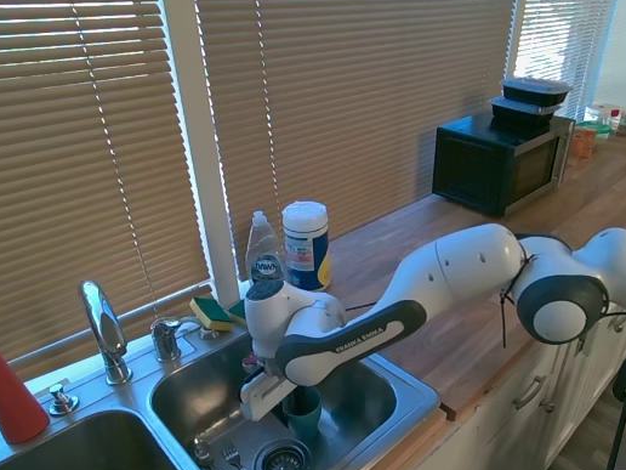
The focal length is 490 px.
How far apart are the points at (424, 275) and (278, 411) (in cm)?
44.8
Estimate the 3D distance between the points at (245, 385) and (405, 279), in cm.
36.8
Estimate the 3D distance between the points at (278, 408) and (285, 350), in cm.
25.7
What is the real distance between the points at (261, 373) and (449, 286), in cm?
40.0
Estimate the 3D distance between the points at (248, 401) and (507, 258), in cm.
52.2
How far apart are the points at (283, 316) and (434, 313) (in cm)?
26.5
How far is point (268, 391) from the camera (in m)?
0.93
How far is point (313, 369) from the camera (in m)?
0.77
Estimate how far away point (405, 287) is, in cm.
74.5
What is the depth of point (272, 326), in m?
0.85
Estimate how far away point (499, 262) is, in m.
0.71
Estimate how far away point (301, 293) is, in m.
0.86
